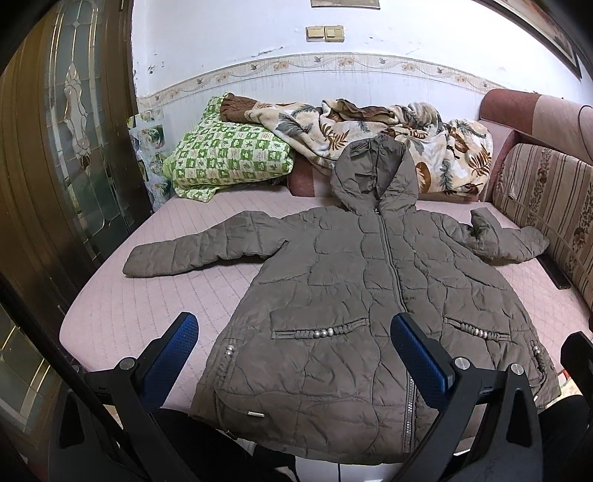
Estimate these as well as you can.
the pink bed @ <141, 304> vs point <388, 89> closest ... The pink bed @ <141, 304>
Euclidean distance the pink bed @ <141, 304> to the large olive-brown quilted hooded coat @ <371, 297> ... 448 mm
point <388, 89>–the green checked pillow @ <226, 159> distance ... 753 mm
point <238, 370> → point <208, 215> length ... 508 mm
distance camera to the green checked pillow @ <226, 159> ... 706 mm
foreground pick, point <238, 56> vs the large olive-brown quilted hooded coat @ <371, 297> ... The large olive-brown quilted hooded coat @ <371, 297>
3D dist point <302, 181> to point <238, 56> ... 746 mm
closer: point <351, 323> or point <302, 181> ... Point <351, 323>
